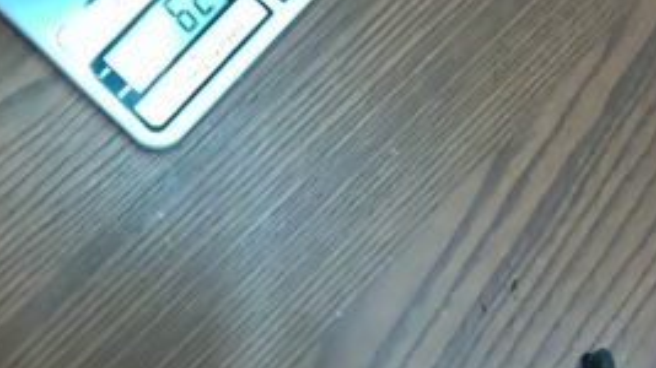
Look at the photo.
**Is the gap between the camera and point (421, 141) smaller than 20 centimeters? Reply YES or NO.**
NO

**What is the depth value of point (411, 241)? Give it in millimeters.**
334 millimeters

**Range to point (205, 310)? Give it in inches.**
12.4 inches

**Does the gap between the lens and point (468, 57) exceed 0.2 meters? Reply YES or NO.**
YES

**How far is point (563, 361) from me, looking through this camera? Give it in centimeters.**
34.3 centimeters

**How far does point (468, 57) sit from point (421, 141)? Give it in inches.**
1.6 inches

